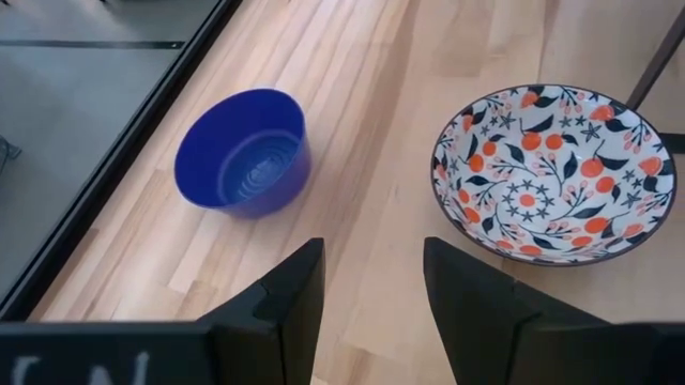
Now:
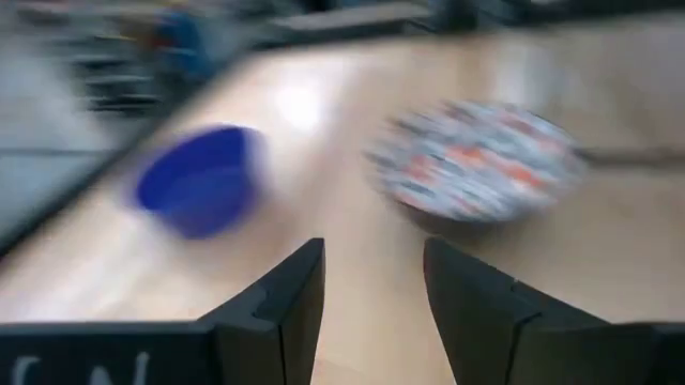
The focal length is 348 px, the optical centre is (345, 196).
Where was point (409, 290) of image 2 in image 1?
hidden
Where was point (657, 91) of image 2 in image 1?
out of view
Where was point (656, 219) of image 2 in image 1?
out of view
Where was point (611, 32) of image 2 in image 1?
out of view
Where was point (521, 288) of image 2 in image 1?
on the gripper
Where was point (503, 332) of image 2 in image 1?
on the gripper
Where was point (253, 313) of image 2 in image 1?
on the gripper
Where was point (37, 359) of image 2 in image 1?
on the gripper
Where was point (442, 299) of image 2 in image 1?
on the gripper
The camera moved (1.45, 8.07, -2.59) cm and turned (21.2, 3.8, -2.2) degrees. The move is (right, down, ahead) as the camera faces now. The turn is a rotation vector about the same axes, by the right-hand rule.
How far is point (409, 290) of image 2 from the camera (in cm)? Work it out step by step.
Same point in image 1: hidden, so can't triangulate
Depth ≈ 22.1 cm
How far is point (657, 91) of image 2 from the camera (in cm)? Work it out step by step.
Same point in image 1: out of view, so can't triangulate
Depth ≈ 33.7 cm
